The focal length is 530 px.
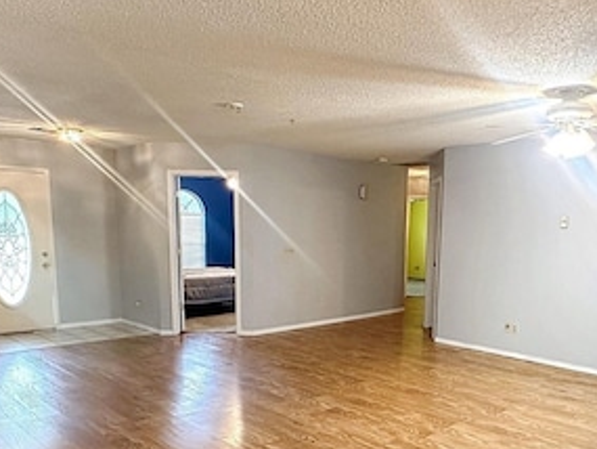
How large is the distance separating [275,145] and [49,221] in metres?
2.98

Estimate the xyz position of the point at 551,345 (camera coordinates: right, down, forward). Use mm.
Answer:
(2627, 1247, 5013)

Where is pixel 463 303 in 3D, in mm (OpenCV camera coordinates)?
(1954, 940, 5886)

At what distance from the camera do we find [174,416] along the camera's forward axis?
3.82m

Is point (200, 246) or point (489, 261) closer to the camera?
point (489, 261)

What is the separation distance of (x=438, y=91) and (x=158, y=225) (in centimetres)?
429

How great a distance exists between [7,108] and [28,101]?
45 centimetres

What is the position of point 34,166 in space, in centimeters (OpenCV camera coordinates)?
(-305, -57, 706)

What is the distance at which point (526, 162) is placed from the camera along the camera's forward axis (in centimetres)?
536

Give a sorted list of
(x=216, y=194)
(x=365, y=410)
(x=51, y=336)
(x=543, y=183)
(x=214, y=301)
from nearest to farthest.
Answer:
(x=365, y=410) → (x=543, y=183) → (x=51, y=336) → (x=214, y=301) → (x=216, y=194)

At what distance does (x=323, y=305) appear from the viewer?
24.1 feet

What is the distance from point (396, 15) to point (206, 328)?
544 cm

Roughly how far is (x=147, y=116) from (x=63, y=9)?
247cm

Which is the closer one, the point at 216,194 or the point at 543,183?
the point at 543,183

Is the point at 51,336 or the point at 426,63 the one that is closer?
the point at 426,63

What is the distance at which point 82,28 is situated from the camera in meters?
2.92

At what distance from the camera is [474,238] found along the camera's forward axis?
5807 millimetres

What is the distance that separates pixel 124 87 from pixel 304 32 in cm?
176

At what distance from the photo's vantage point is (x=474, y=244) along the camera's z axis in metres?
5.81

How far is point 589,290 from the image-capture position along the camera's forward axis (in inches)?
187

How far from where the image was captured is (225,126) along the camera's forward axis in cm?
549

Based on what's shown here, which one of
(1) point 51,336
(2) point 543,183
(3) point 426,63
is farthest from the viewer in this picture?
(1) point 51,336

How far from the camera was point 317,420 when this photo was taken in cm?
365
